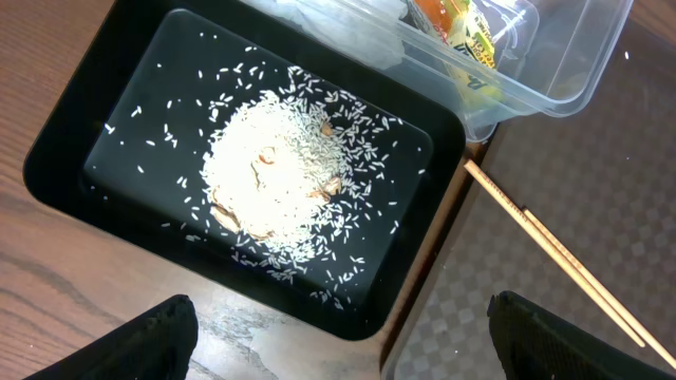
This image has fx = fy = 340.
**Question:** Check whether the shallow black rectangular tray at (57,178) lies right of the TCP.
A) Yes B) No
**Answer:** B

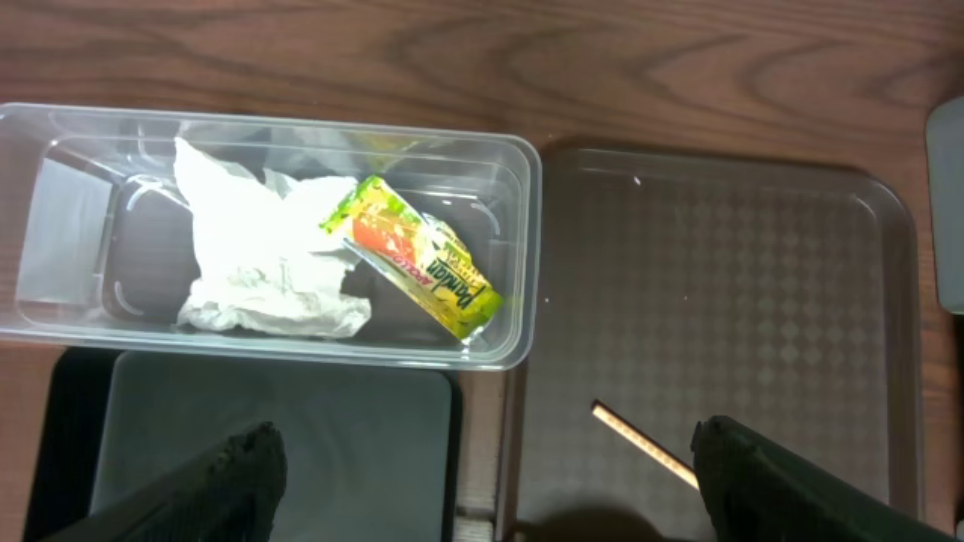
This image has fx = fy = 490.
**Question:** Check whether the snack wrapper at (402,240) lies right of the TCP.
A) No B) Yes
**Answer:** A

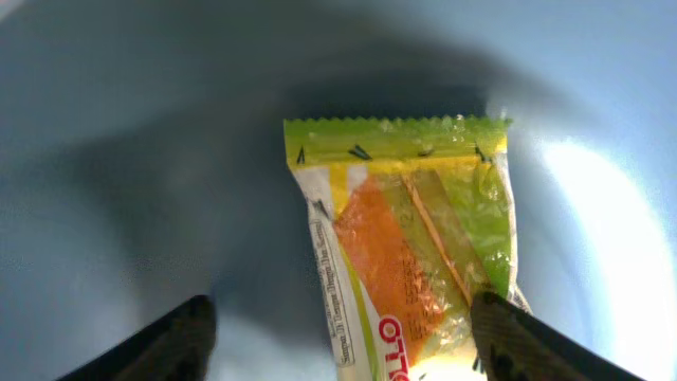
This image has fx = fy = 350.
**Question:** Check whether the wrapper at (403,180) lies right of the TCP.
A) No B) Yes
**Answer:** B

